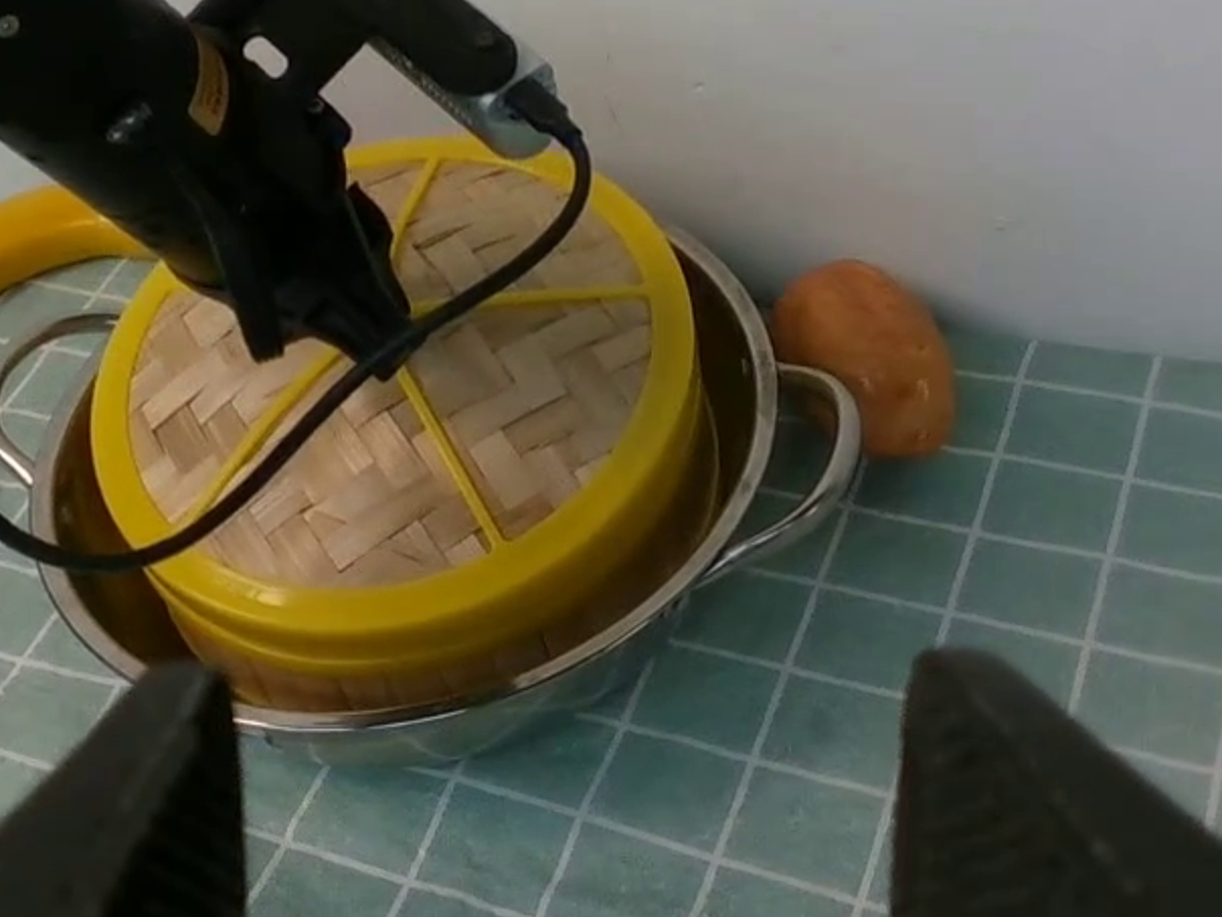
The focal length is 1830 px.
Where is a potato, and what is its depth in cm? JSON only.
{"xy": [858, 335], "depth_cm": 69.8}
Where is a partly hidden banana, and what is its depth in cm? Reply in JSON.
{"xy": [31, 233], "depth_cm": 87.1}
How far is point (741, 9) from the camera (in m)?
0.70
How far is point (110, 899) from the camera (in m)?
0.09
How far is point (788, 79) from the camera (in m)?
0.72
